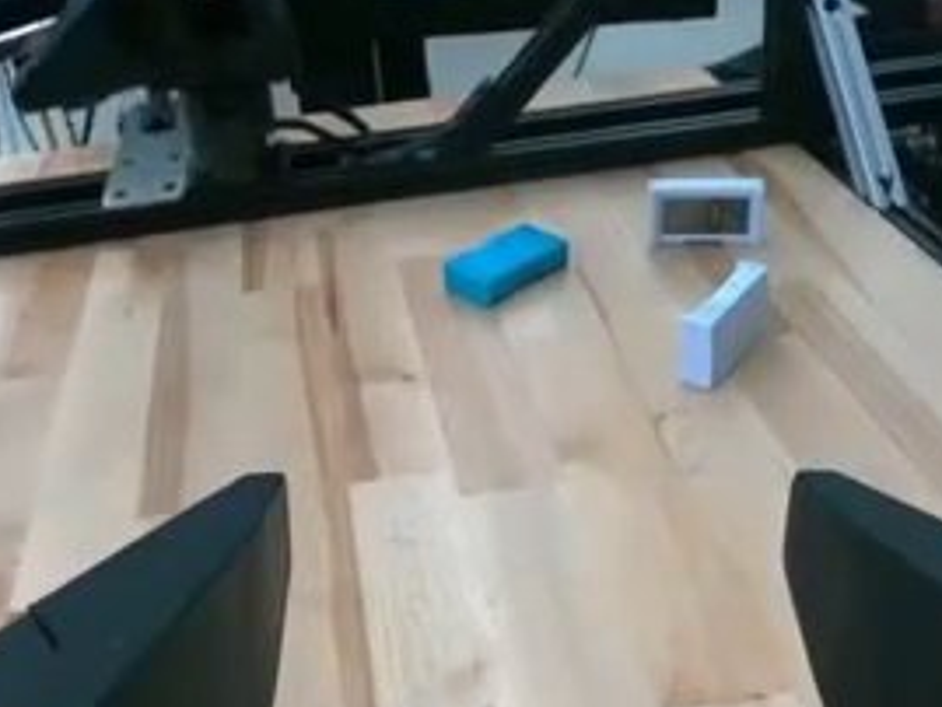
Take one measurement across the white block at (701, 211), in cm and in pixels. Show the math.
Actual size ≈ 6.0 cm
Edge pixels: (653, 211), (765, 211)
Apparent size = 765 − 653 = 112 px
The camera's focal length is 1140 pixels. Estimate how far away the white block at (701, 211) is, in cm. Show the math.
Distance = focal length × actual size / apparent size = 1140 × 6.0 / 112 = 61.1 cm
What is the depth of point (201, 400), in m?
0.534
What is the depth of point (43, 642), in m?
0.070
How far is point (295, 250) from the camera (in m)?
0.666
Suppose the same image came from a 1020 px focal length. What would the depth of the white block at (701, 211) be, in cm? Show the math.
Distance = focal length × actual size / apparent size = 1020 × 6.0 / 112 = 54.6 cm
